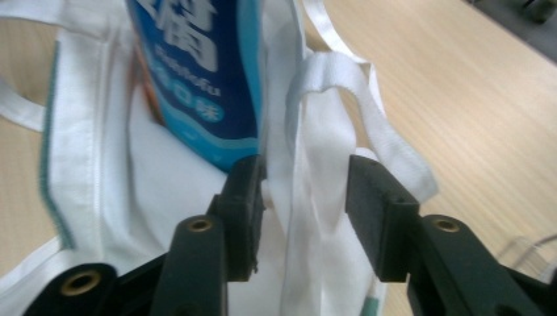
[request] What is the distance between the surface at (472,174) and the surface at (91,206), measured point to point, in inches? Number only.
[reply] 11.4
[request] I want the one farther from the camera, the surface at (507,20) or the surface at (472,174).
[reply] surface at (507,20)
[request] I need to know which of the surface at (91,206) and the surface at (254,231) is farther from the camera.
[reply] surface at (91,206)
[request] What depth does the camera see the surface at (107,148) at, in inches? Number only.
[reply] 6.7
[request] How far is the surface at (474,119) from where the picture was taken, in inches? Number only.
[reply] 11.1
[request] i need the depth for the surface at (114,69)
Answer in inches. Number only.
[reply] 7.6
